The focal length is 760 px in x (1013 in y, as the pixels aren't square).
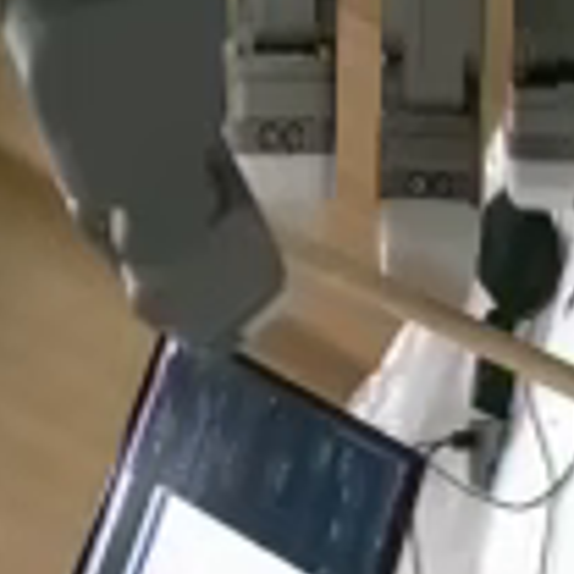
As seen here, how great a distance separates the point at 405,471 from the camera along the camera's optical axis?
2.711 ft

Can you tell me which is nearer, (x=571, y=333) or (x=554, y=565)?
(x=554, y=565)

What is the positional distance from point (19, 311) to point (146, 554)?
73.60 inches

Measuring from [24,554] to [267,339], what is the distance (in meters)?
0.879

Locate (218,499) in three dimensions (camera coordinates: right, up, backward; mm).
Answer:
(-72, -173, -865)

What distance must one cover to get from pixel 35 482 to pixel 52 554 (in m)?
0.174

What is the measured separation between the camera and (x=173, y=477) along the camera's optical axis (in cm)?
87.8

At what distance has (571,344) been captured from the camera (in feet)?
2.321

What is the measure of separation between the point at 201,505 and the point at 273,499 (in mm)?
80

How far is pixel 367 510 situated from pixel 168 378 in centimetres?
25.1

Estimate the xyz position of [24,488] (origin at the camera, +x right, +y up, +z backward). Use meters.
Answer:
(-0.802, -0.463, -2.521)

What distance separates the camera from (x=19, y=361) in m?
2.576

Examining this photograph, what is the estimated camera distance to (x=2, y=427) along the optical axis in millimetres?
2548

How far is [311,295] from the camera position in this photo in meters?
2.451

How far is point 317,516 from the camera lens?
2.755 ft

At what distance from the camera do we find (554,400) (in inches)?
28.09

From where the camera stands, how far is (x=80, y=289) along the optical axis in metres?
2.601

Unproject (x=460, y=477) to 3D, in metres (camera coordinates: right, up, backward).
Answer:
(0.222, -0.182, -0.960)

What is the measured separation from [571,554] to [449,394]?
1.215 ft
